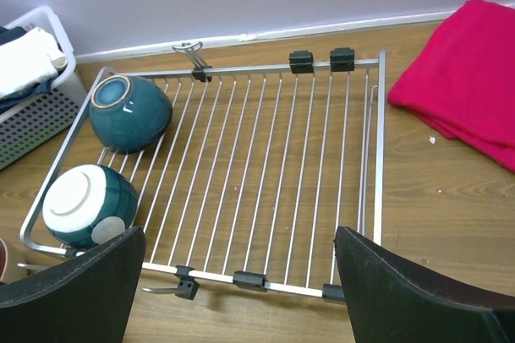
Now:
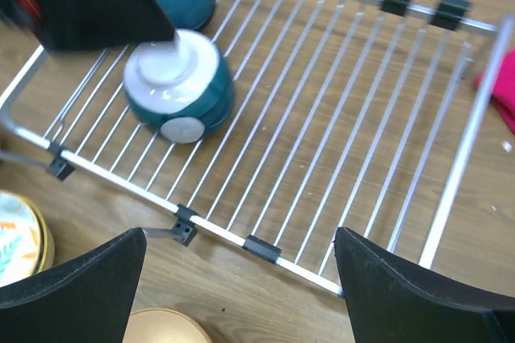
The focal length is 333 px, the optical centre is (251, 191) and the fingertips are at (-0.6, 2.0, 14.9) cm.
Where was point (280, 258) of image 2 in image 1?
[269, 283]
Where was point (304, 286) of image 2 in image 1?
[304, 307]
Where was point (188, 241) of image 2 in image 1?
[192, 294]
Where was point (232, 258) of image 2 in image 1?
[237, 301]
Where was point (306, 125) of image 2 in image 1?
[264, 175]
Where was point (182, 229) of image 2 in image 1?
[185, 286]
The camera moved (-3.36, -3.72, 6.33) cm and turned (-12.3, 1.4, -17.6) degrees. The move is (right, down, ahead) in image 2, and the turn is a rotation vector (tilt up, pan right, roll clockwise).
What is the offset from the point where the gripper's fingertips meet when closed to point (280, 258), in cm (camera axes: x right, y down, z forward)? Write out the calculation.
Same point in image 1: (269, 283)
Lens distortion: small
Corrected for the turn = (269, 283) rotated by (12.3, -1.4, 17.6) degrees = (243, 210)
Disparity in y = 210 - 258 = -48 px
Pixels from centre = 210 - 191 = 19 px
Depth = (focal length * move down - pixels from centre * move ahead) / disparity = (333 * (-3.72) - 19 * 6.33) / (-48) = (-1238.76 - 120.27) / (-48) = -1359.03 / (-48) = 28.3 cm
Right of the camera = (x - centre x) * depth / focal length = (280 - 251) * 28.3 / 333 = 2.5 cm
Down from the camera = (y - centre y) * depth / focal length = (258 - 191) * 28.3 / 333 = 5.7 cm
Offset = (right, down, depth) - fingertips = (2.5, 5.7, 28.3) - (-0.6, 2.0, 14.9) = (3.1, 3.7, 13.4) cm
Between the fingers? no
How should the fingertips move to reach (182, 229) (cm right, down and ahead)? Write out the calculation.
Same point in image 1: (185, 286)
Lens distortion: small
Corrected for the turn = (185, 286) rotated by (12.3, -1.4, 17.6) degrees = (164, 189)
Disparity in y = 189 - 229 = -40 px
Pixels from centre = 189 - 191 = -2 px
Depth = (focal length * move down - pixels from centre * move ahead) / disparity = (333 * (-3.72) - (-2) * 6.33) / (-40) = (-1238.76 - (-12.66)) / (-40) = -1226.1 / (-40) = 30.7 cm
Right of the camera = (x - centre x) * depth / focal length = (182 - 251) * 30.7 / 333 = -6.4 cm
Down from the camera = (y - centre y) * depth / focal length = (229 - 191) * 30.7 / 333 = 3.5 cm
Offset = (right, down, depth) - fingertips = (-6.4, 3.5, 30.7) - (-0.6, 2.0, 14.9) = (-5.8, 1.5, 15.8) cm
Between the fingers? no
